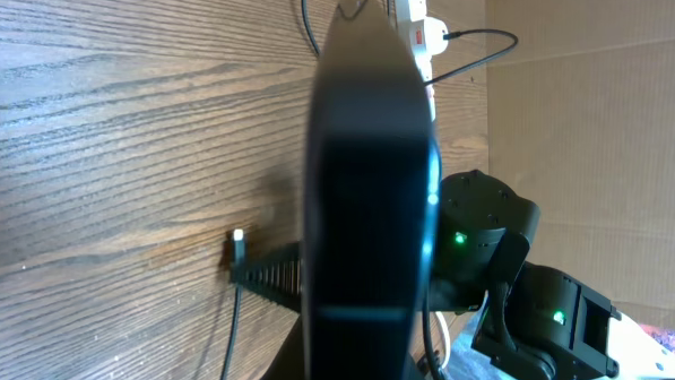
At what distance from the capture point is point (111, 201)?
0.806 feet

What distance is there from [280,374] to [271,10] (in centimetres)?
35.5

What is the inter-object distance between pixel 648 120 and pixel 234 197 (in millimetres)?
836

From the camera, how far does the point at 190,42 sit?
0.286 m

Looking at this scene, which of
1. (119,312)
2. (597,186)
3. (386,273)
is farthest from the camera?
(597,186)

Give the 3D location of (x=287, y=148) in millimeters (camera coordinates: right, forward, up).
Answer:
(-50, 373, 42)

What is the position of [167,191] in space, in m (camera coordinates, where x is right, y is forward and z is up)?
(-0.128, 0.276, -0.001)

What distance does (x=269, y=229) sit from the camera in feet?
1.175

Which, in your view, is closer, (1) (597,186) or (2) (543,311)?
(2) (543,311)

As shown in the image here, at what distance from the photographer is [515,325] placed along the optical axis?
265 mm

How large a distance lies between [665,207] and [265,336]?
0.841m

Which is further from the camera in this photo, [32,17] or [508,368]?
[508,368]

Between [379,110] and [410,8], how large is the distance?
546 mm

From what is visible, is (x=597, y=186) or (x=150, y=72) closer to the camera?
(x=150, y=72)

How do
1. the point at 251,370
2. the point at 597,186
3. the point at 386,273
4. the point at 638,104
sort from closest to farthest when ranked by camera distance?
1. the point at 386,273
2. the point at 251,370
3. the point at 638,104
4. the point at 597,186

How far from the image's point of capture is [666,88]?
2.327ft

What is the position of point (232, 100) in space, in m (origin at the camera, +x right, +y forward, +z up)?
(-0.091, 0.318, 0.078)

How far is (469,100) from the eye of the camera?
80.6 centimetres

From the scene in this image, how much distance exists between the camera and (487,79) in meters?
0.899

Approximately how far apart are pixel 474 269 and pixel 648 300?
80.2 centimetres

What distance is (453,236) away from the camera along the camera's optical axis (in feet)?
0.814

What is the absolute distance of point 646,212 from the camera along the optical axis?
764 mm

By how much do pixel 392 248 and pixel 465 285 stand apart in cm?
26.4
